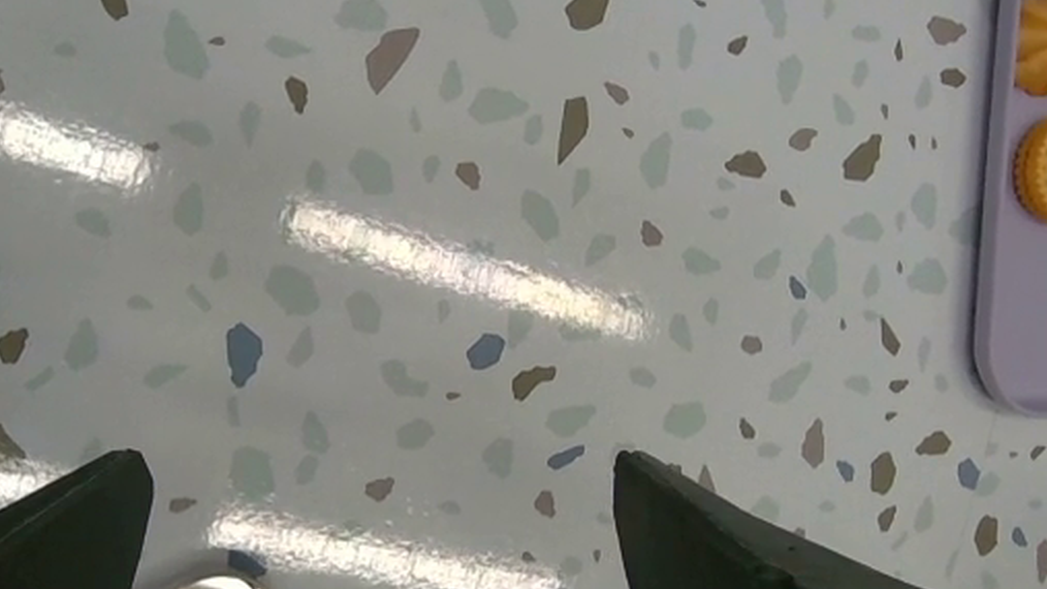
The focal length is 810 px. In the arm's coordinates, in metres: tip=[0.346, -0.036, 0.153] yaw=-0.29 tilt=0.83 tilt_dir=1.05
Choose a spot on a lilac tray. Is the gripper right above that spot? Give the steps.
Lilac tray: at (1021, 317)
Spot straight below the gripper: (295, 384)
Error right in the picture ≈ 0.333 m
Error up in the picture ≈ 0.025 m
Picture right, in the arm's axes = (cos(yaw), sin(yaw)) = (cos(-0.29), sin(-0.29)) = (0.958, -0.286)
Picture up, in the arm's axes = (-sin(yaw), cos(yaw)) = (0.286, 0.958)
Move = error right × picture right + error up × picture up = 0.333 × (0.958, -0.286) + 0.025 × (0.286, 0.958) = (0.326, -0.071) m
Target = tip + move = (0.346, -0.036) + (0.326, -0.071) = (0.672, -0.107) m
Distance to move = √(0.326² + (-0.071)²) = 0.334 m
Lined up (within 0.02 m)? 0.334 ≥ 0.02, so no
